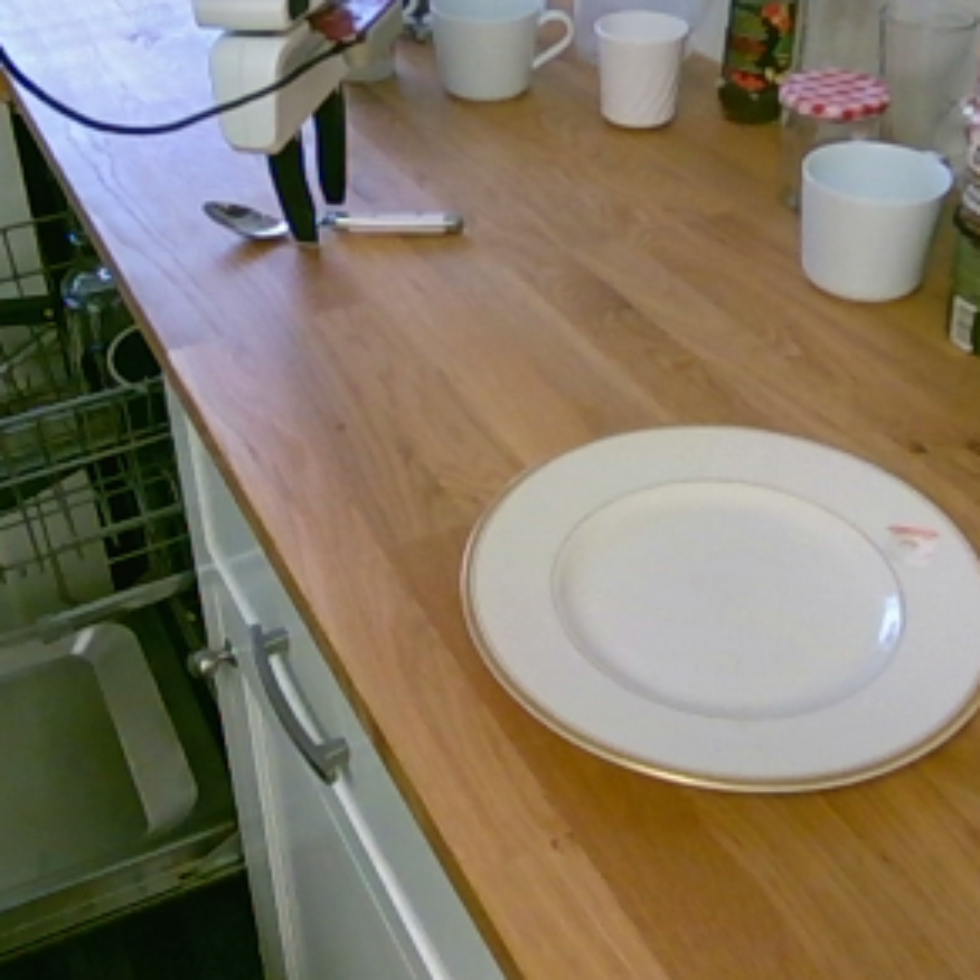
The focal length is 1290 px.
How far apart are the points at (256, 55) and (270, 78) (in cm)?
1.7
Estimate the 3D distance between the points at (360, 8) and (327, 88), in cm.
9.1
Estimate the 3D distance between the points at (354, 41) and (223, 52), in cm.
16.1
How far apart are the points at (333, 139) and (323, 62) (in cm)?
8.3
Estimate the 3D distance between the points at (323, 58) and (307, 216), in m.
0.113
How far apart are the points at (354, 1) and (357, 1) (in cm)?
0.7
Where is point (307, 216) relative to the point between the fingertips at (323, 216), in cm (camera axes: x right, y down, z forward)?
-0.4, 0.6, -5.1
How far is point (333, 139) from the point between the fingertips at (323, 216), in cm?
6.0
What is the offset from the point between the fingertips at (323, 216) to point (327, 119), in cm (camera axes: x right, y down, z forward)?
0.4, -7.3, -0.7
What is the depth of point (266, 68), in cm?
82.6
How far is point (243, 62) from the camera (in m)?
0.828
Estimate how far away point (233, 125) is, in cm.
84.8
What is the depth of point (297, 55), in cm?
87.8
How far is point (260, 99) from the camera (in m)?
0.834
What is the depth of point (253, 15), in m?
0.816
